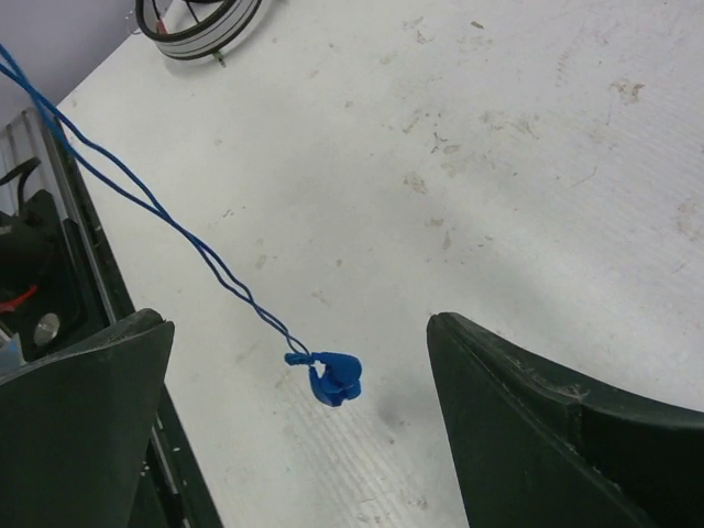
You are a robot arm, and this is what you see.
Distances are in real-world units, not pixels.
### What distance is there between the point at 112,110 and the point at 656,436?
about 59 cm

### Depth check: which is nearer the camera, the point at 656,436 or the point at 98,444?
the point at 656,436

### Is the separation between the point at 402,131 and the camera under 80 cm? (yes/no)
yes

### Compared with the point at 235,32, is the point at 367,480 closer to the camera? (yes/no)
yes

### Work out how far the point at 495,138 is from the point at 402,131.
about 7 cm

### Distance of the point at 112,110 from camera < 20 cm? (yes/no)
no

